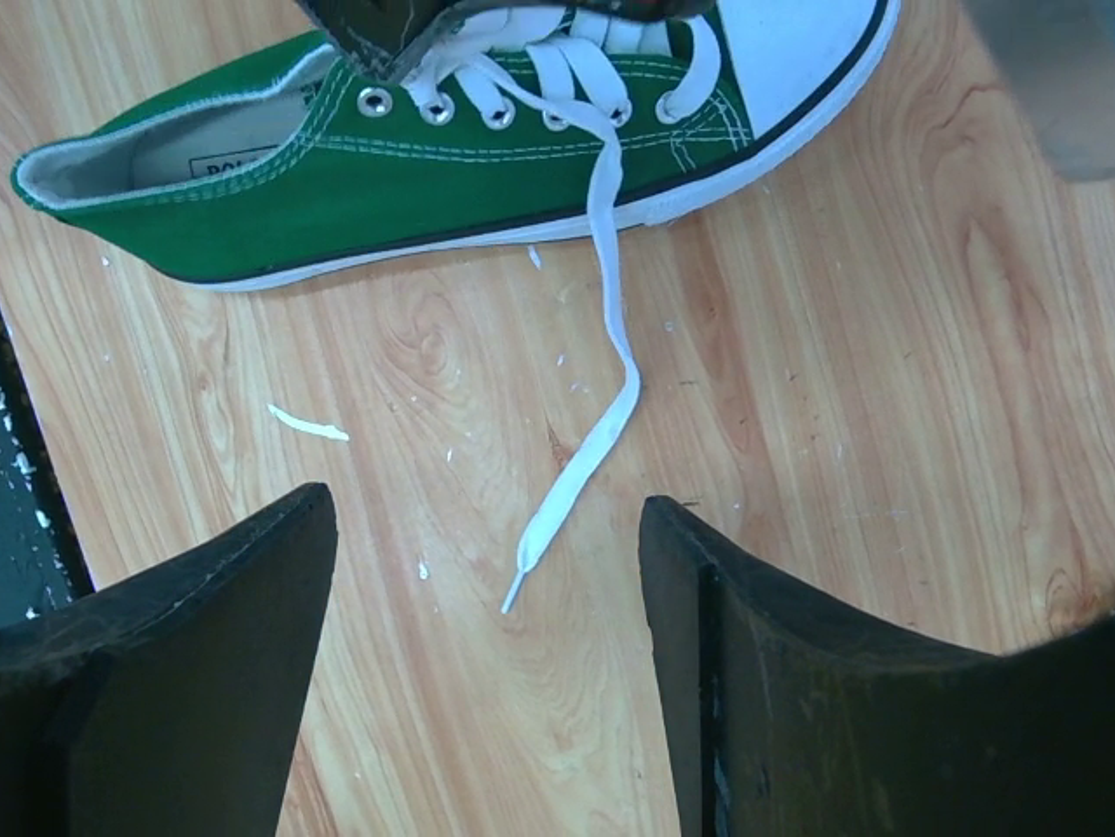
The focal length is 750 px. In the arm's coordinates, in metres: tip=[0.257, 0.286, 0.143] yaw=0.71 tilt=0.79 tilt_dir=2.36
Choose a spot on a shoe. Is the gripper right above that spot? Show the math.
Shoe: pixel (574, 122)
Where the gripper would land: (529, 431)
Error right in the picture ≈ 0.018 m
Error up in the picture ≈ 0.094 m
Picture right, in the arm's axes = (cos(yaw), sin(yaw)) = (cos(0.71), sin(0.71)) = (0.758, 0.652)
Picture up, in the arm's axes = (-sin(yaw), cos(yaw)) = (-0.652, 0.758)
Move = error right × picture right + error up × picture up = 0.018 × (0.758, 0.652) + 0.094 × (-0.652, 0.758) = (-0.048, 0.083) m
New position = tip + move = (0.257, 0.286) + (-0.048, 0.083) = (0.209, 0.369) m
Distance to move = √((-0.048)² + 0.083²) = 0.096 m
Lined up (within 0.02 m)? 0.096 ≥ 0.02, so no
